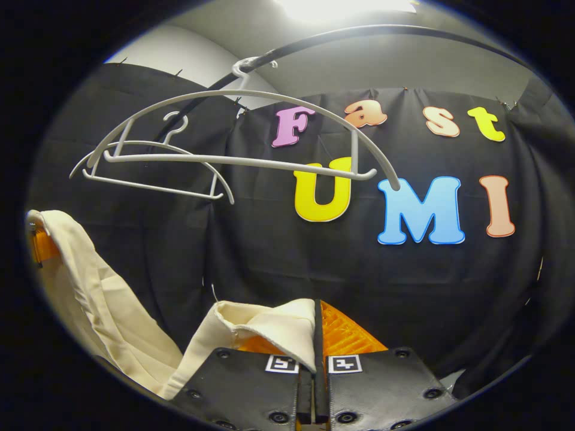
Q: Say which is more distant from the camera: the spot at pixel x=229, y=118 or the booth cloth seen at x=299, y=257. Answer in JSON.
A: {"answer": "spot at pixel x=229, y=118"}
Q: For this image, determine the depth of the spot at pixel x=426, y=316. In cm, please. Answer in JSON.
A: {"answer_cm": 47.9}
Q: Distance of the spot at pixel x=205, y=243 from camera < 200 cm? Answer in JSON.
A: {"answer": true}
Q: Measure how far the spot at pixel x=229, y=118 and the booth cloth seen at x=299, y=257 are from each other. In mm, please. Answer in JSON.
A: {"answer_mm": 1105}
